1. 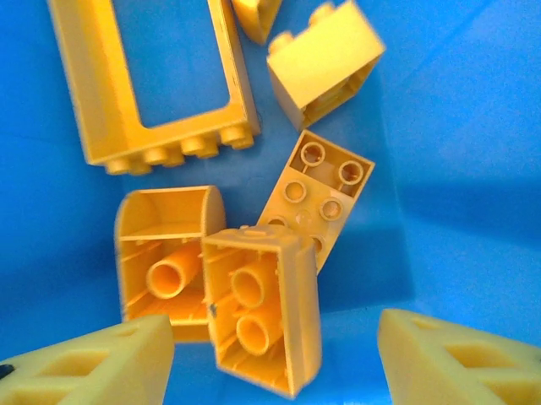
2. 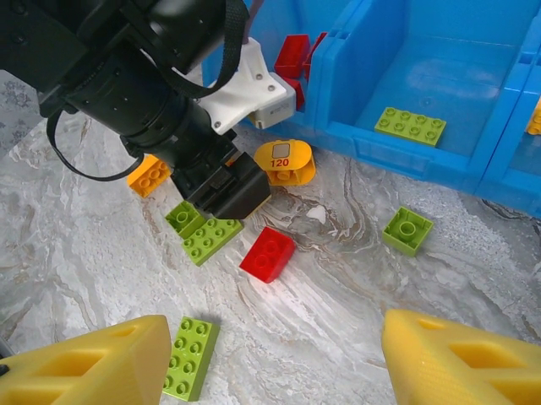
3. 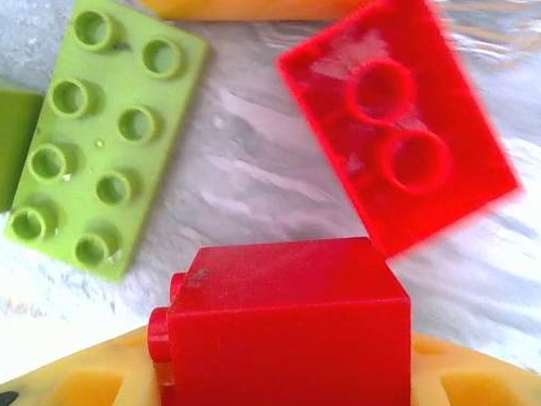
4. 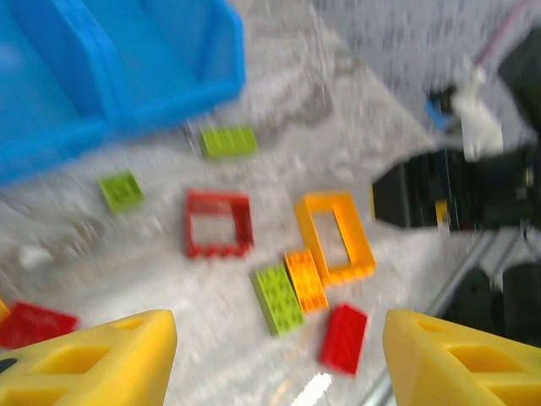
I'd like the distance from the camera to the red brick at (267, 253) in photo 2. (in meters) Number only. 0.312
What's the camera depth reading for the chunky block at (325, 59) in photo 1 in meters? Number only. 0.100
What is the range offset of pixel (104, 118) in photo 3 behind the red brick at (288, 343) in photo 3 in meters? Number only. 0.040
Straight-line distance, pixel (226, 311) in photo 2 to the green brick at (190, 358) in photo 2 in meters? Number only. 0.051
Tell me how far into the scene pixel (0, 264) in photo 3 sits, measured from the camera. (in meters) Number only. 0.117
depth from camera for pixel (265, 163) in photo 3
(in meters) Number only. 0.109
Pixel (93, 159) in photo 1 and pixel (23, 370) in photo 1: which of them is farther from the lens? pixel (93, 159) in photo 1
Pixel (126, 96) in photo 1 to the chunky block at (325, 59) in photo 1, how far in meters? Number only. 0.094
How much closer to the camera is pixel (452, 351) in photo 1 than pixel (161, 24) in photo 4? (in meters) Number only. 0.367
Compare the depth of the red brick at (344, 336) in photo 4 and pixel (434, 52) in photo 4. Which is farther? pixel (434, 52) in photo 4
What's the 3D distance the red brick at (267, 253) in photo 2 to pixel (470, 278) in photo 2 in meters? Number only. 0.176
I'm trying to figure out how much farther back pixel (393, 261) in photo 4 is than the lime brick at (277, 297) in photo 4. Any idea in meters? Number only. 0.099
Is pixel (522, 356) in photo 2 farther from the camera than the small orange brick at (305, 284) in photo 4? No.
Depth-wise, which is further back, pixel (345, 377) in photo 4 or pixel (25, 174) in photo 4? pixel (345, 377) in photo 4
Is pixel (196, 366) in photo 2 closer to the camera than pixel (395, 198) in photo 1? No.
